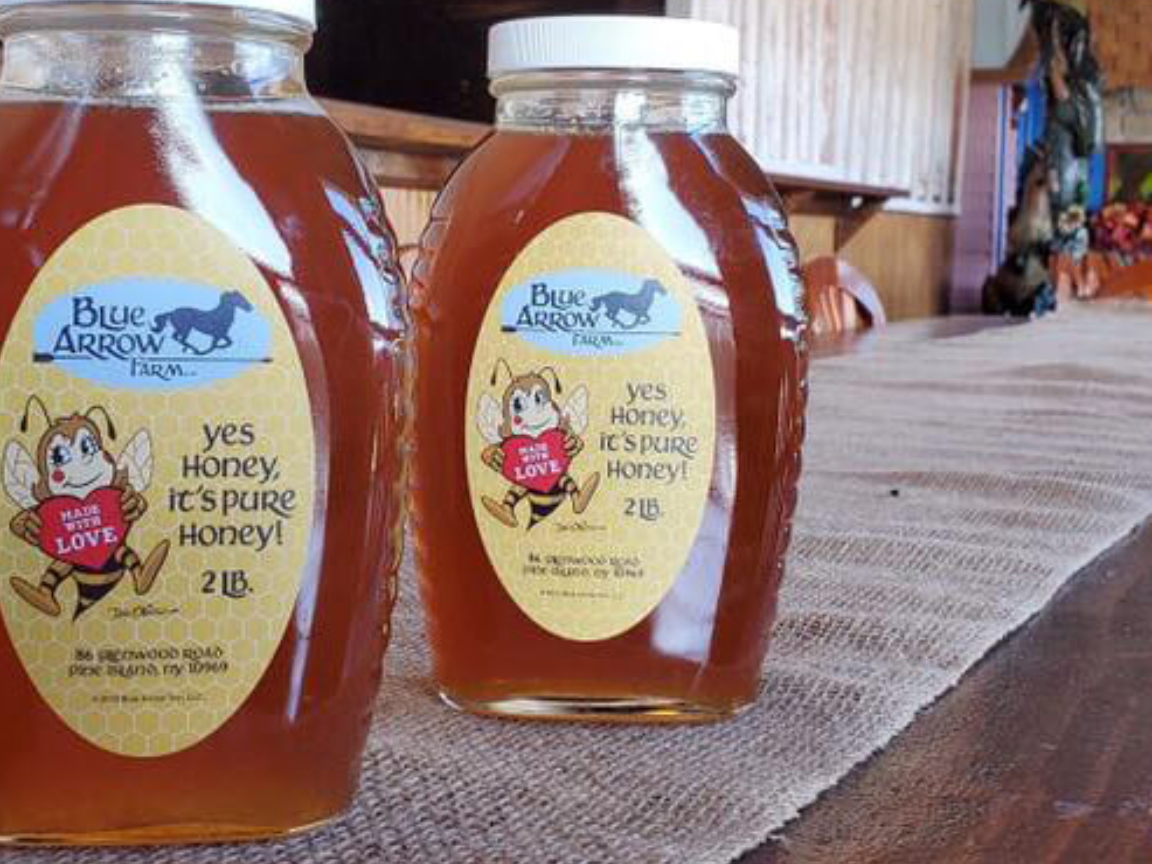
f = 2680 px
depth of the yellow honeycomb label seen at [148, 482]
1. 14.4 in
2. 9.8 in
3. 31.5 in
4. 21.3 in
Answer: 4
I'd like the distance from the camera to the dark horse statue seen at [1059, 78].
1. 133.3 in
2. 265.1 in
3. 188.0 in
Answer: 3
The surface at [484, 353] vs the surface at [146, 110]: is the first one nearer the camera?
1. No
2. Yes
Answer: 1
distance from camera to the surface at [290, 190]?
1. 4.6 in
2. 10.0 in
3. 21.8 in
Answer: 3
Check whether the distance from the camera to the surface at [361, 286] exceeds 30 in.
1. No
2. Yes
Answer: 1
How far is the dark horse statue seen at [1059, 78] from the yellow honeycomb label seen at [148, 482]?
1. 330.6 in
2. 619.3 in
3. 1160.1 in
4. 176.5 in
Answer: 4
